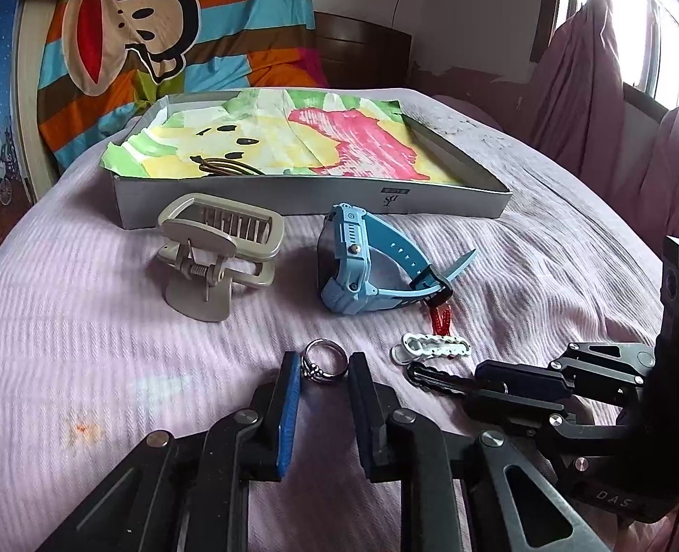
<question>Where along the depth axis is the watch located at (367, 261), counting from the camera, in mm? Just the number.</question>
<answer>134</answer>
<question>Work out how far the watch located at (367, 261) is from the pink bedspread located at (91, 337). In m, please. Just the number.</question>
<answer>0.125</answer>
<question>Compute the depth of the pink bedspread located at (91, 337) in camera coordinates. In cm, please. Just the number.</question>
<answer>8.2</answer>
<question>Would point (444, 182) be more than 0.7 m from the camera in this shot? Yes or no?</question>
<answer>No.</answer>
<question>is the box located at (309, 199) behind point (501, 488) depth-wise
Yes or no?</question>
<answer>Yes.</answer>
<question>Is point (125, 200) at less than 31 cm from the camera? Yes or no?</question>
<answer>Yes.</answer>
